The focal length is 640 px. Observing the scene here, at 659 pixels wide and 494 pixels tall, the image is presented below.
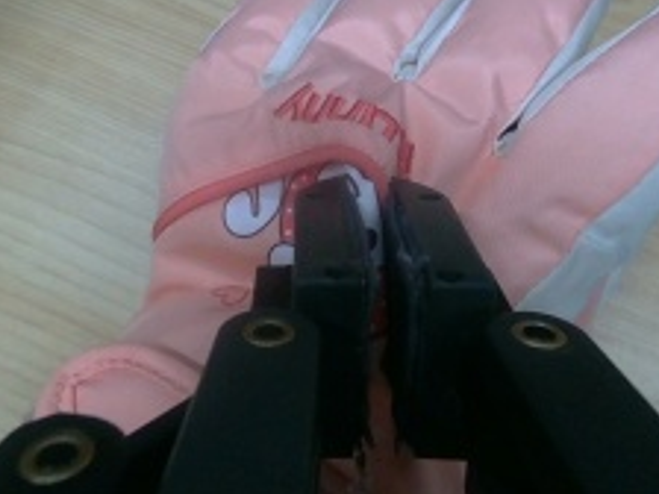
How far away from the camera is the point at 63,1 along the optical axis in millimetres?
246

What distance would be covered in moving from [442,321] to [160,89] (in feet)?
0.594

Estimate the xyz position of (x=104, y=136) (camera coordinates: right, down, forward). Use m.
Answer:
(-0.080, -0.039, 0.220)

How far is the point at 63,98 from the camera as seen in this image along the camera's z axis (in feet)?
0.743

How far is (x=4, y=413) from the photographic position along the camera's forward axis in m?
0.181

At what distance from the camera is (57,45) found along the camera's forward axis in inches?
9.32

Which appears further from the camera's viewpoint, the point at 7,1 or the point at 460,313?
the point at 7,1

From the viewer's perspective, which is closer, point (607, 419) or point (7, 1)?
point (607, 419)

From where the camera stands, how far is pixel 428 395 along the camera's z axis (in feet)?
0.271

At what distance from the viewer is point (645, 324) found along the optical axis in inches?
7.85

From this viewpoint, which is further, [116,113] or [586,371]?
[116,113]

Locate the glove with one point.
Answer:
(501, 74)

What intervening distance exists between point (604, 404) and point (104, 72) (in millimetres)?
218

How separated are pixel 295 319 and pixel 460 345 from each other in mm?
21

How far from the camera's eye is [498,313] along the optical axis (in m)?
0.080

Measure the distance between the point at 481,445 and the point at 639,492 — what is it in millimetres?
26

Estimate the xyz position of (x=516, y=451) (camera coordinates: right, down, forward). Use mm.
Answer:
(19, 20, 66)

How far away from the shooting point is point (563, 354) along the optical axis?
0.071 metres
